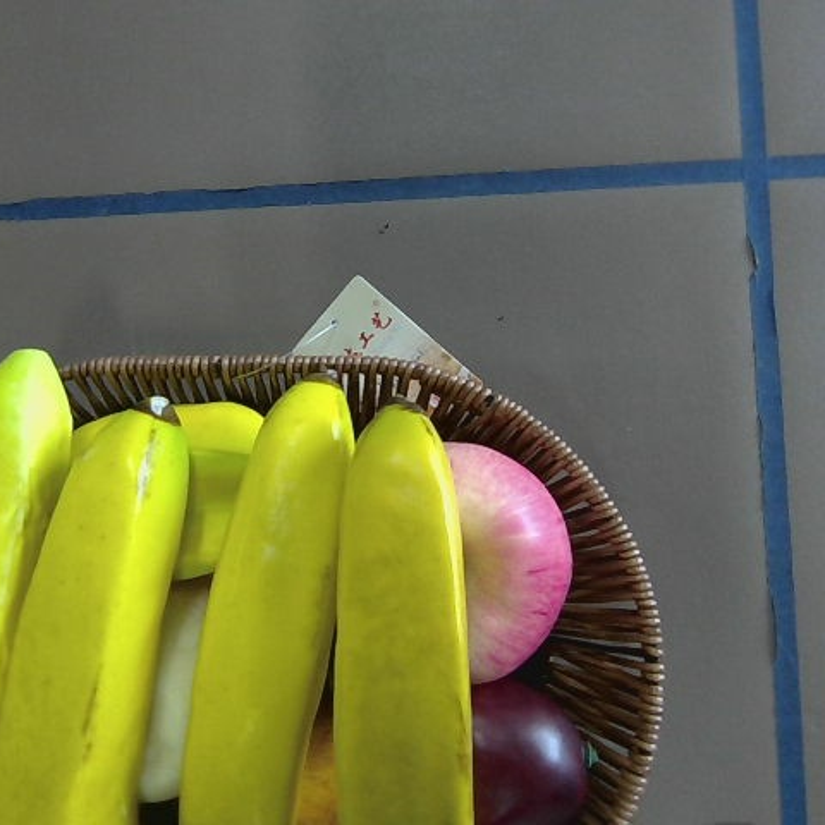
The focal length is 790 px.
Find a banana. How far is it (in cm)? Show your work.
Location: (403, 722)
Opposite edges: (338, 615), (465, 611)
Size in pixels = sqrt((465 - 338)^2 + (615 - 611)^2) = 127 px
Physical size: about 3.6 cm
Depth = focal length * physical size / size in pixels = 790 * 3.6 / 127 = 22.4 cm
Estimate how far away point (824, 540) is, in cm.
32.5
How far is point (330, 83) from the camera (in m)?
0.359
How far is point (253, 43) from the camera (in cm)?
36.4
